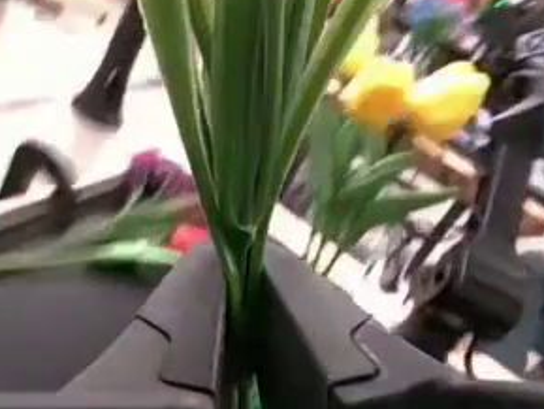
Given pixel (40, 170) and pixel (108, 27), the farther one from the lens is pixel (108, 27).
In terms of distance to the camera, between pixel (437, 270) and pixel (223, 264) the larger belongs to pixel (437, 270).
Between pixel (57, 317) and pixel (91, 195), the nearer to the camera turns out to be pixel (57, 317).
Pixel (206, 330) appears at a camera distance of 7.2 centimeters.
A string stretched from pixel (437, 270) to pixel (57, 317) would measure 37.4 centimeters.
